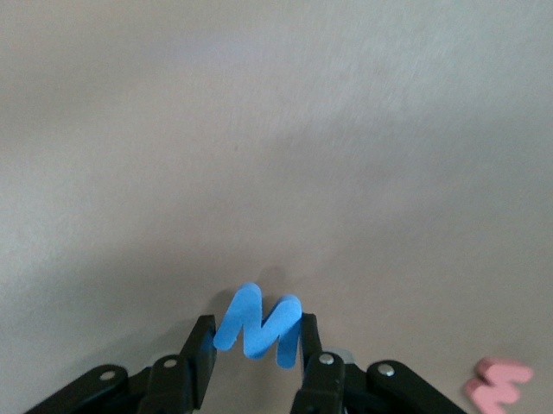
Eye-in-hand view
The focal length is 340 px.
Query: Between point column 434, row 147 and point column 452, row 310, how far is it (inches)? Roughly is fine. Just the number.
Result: 4
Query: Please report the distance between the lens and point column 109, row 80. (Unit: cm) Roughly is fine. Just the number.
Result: 17
